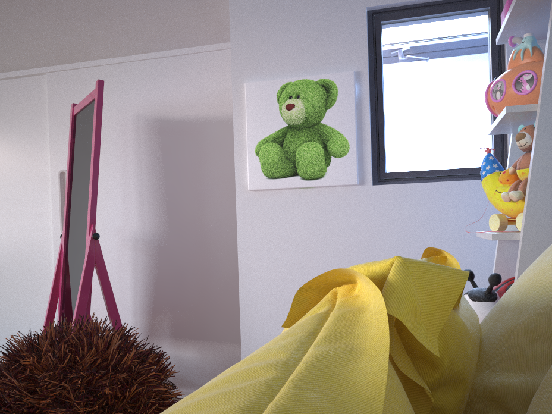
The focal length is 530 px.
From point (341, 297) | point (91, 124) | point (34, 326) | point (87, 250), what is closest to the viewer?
point (341, 297)

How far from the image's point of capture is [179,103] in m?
2.68

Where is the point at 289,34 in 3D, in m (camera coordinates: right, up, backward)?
(0.05, 0.70, -2.16)

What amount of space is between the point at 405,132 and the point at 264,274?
80cm

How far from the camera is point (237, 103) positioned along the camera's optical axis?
221cm

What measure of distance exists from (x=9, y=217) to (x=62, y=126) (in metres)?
0.62

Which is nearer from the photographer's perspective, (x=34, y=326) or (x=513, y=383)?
(x=513, y=383)

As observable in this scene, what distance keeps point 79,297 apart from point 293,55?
50.8 inches

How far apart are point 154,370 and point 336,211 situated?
1.68m

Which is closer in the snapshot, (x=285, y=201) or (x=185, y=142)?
(x=285, y=201)

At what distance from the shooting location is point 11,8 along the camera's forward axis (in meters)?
2.39

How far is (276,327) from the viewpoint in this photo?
7.02ft

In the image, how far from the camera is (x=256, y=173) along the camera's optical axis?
7.09 ft

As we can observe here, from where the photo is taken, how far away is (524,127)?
4.48 ft

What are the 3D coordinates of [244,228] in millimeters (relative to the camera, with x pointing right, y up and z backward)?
(-130, -91, -2187)

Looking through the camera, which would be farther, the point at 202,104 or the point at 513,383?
the point at 202,104

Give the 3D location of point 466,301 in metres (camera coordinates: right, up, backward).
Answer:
(0.29, -0.14, -0.79)

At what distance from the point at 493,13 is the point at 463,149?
0.51 meters

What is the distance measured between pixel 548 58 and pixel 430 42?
34.9 inches

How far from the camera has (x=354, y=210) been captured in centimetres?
207

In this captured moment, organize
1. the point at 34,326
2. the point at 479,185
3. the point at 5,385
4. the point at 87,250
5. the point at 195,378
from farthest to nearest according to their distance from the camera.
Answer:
1. the point at 34,326
2. the point at 195,378
3. the point at 87,250
4. the point at 479,185
5. the point at 5,385

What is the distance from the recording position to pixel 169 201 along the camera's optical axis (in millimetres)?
2682

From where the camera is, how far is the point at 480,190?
1955 millimetres
